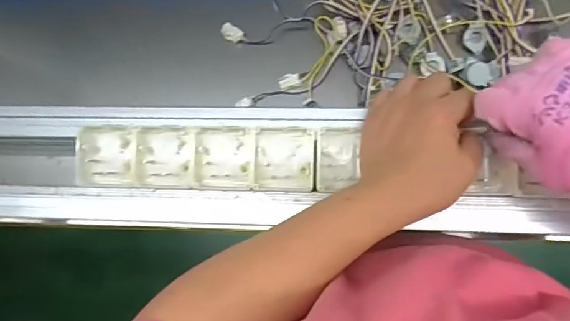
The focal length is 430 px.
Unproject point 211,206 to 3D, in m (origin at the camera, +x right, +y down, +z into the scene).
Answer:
(-0.061, 0.038, 0.364)

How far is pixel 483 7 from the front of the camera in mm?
464

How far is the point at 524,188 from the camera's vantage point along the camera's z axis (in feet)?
1.093

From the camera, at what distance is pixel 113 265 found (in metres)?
1.749

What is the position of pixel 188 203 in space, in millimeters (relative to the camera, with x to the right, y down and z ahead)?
(-81, 35, 361)

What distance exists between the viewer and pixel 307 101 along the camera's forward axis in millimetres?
481

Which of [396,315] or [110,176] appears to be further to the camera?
[110,176]

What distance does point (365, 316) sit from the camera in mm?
234

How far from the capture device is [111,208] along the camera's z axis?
0.373 m

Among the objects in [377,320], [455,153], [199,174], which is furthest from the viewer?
[199,174]

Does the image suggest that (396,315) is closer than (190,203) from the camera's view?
Yes

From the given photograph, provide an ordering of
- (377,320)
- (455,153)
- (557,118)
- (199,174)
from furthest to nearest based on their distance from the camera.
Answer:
(199,174) → (455,153) → (557,118) → (377,320)

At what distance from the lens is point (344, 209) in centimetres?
29.5

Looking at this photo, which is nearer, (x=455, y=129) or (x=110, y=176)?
(x=455, y=129)

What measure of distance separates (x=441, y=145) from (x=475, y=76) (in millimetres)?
209

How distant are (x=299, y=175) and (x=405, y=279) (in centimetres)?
11.5

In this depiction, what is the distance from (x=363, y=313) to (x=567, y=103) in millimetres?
174

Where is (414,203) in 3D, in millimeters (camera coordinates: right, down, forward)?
(87, 29, 293)

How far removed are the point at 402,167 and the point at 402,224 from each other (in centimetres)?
3.8

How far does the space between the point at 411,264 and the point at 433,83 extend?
137 mm

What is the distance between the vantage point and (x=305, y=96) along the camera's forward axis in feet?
1.588

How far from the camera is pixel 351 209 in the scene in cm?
29.4

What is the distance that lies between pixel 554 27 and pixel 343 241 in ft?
1.191
